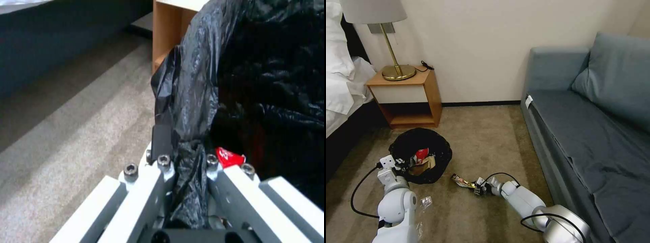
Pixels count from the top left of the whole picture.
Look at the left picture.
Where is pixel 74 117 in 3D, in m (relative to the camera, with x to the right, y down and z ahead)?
(-0.344, -0.011, 0.652)

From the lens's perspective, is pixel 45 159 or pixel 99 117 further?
pixel 99 117

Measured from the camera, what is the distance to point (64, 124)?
625 millimetres

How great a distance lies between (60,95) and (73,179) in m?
0.372

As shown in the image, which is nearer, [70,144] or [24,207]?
[24,207]

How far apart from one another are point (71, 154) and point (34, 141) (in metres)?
0.154

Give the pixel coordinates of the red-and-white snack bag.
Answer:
[229, 157]

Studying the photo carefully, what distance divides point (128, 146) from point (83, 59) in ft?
1.895

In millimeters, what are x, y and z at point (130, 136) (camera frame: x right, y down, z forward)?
(-111, 42, 606)

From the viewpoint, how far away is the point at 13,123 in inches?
24.36

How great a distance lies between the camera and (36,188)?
47.2 cm

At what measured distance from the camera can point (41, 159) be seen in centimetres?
53.0

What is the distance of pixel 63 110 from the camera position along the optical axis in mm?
672

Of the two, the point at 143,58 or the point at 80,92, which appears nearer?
the point at 80,92

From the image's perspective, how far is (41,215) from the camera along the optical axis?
1.407 feet

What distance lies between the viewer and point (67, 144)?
0.571 metres

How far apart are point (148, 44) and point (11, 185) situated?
0.867m

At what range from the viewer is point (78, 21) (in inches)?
20.56
